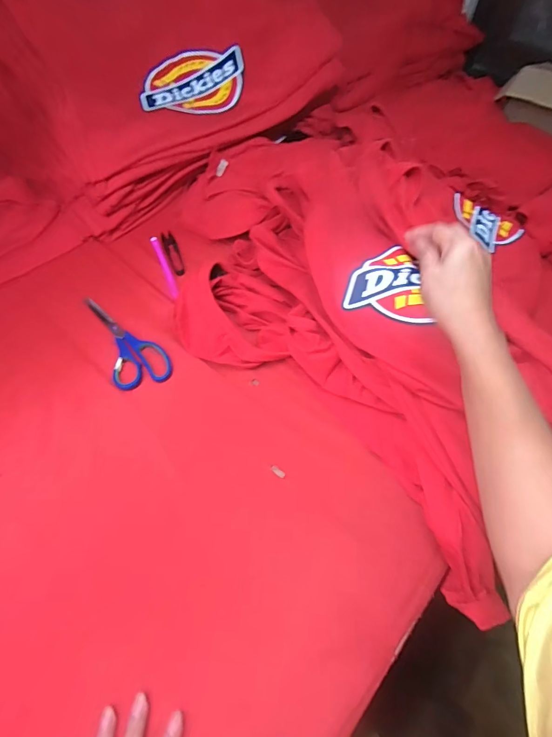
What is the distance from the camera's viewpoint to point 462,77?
2.798 ft

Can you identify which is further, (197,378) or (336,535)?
(197,378)

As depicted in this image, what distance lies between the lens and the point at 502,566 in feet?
1.017

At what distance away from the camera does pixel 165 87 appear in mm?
635

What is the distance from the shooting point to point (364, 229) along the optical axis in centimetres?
49.8

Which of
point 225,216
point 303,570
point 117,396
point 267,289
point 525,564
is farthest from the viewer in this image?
point 225,216

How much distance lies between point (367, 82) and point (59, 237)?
0.776 meters

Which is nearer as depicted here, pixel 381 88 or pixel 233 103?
pixel 233 103

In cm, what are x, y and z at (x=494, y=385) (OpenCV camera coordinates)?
(19.0, 1.5, 32.2)

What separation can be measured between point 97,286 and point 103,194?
0.134 meters

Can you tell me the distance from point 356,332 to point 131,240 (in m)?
0.405

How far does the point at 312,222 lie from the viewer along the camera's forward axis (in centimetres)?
52.1

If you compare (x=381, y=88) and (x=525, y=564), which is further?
(x=381, y=88)

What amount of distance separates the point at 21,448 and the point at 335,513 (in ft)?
1.301

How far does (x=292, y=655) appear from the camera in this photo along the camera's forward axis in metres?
0.389

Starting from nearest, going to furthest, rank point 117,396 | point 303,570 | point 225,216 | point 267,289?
point 303,570
point 117,396
point 267,289
point 225,216

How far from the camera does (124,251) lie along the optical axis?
60.1 cm

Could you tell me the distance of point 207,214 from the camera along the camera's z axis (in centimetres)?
63.7

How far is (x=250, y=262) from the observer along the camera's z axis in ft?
1.914

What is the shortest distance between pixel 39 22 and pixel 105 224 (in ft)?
0.936

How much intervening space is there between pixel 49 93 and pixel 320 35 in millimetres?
493

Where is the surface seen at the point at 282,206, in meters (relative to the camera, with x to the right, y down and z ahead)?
(0.010, -0.249, 0.569)

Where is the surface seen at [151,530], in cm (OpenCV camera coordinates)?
(-14.6, 19.0, 43.4)
